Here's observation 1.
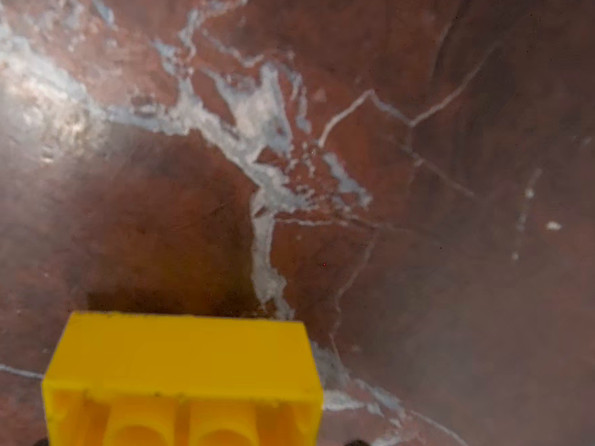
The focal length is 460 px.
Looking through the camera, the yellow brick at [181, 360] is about 9 cm away.
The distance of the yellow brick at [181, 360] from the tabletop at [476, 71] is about 7 cm.
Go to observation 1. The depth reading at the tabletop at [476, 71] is 9 cm.
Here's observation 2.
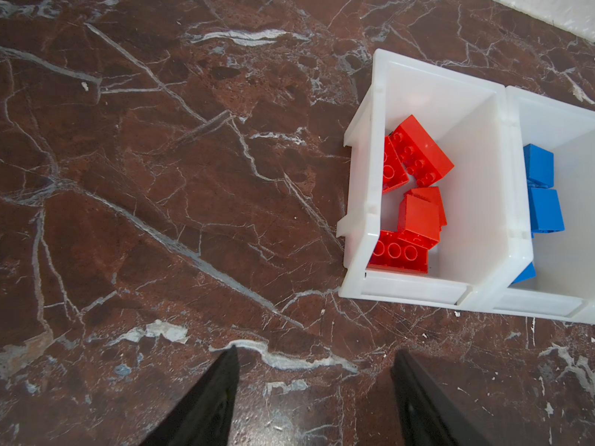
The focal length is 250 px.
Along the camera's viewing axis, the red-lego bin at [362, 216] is 17 cm out.
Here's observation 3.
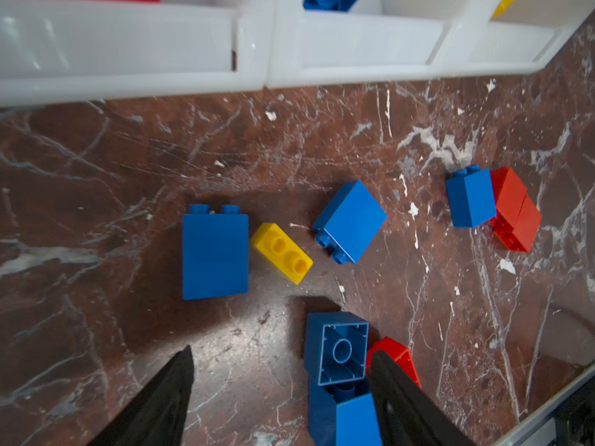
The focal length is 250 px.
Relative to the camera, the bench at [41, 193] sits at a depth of 10 cm.
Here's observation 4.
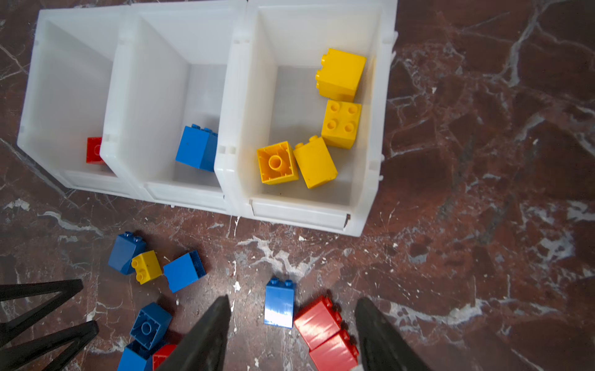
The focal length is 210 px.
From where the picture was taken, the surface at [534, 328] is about 19 cm away.
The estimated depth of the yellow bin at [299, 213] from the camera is 20 cm.
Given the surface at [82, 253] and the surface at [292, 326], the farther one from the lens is the surface at [82, 253].
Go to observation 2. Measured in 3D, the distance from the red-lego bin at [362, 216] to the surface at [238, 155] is 14 cm.
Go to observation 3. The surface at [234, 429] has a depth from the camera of 14 cm.
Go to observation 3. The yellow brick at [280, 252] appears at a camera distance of 13 cm.
